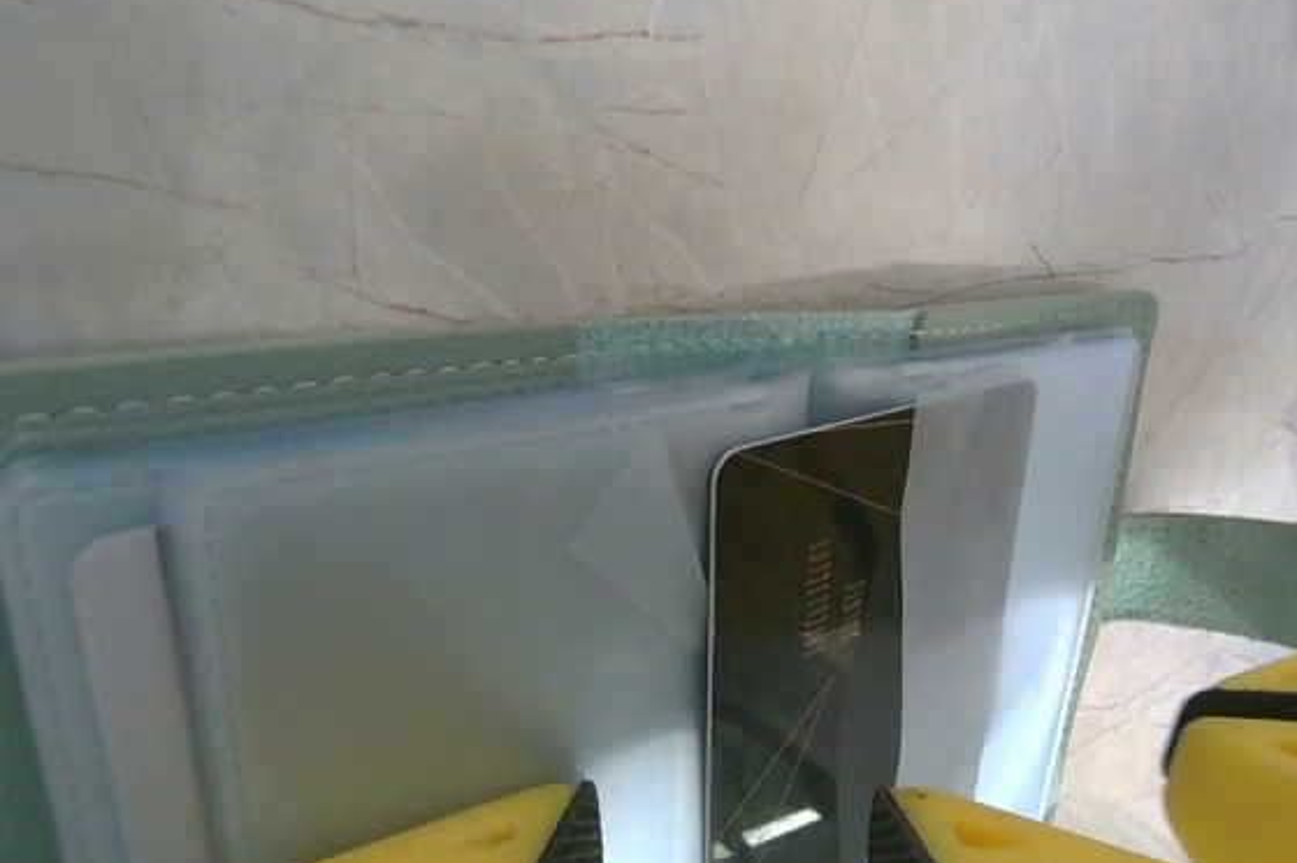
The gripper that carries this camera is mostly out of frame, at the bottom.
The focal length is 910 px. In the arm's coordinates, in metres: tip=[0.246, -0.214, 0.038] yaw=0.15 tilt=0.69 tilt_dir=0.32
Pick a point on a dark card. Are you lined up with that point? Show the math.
Dark card: at (801, 629)
Going straight down, the gripper lands at: (643, 757)
Error right in the picture ≈ 0.024 m
Error up in the picture ≈ 0.009 m
Picture right, in the arm's axes = (cos(yaw), sin(yaw)) = (cos(0.15), sin(0.15)) = (0.989, 0.149)
Picture up, in the arm's axes = (-sin(yaw), cos(yaw)) = (-0.149, 0.989)
Move = error right · picture right + error up · picture up = 0.024 · (0.989, 0.149) + 0.009 · (-0.149, 0.989) = (0.022, 0.012) m
Target = tip + move = (0.246, -0.214) + (0.022, 0.012) = (0.268, -0.202) m
Distance to move = √(0.022² + 0.012²) = 0.025 m
Lined up (within 0.02 m)? 0.025 ≥ 0.02, so no
